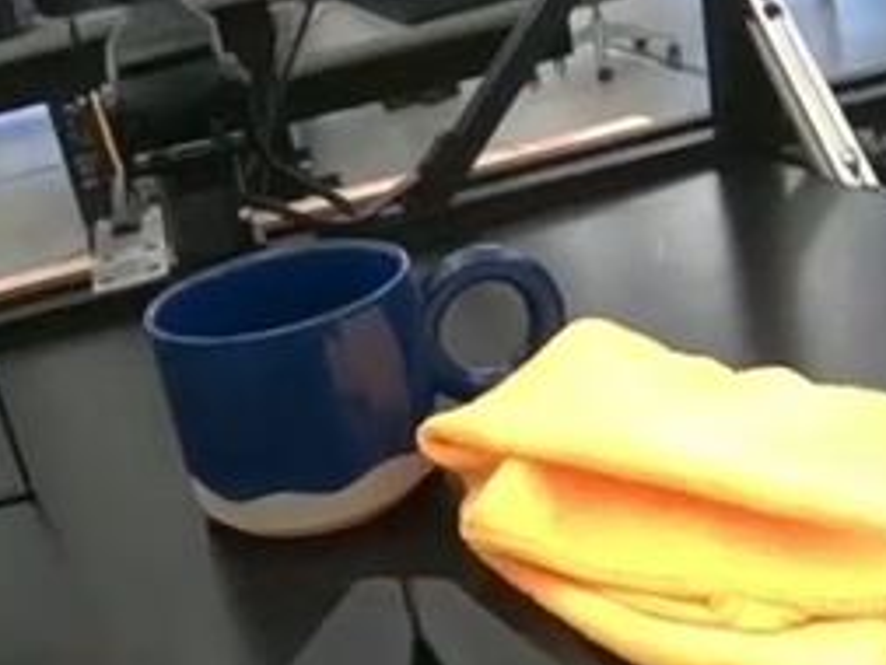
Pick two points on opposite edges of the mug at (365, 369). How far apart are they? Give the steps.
Physical size ≈ 16.2 cm
Edges: (173, 428), (565, 309)
Size in pixels = √((565 − 173)² + (428 − 309)²) = 410 px
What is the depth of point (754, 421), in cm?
34.6
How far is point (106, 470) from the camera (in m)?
0.520
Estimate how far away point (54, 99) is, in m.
1.134
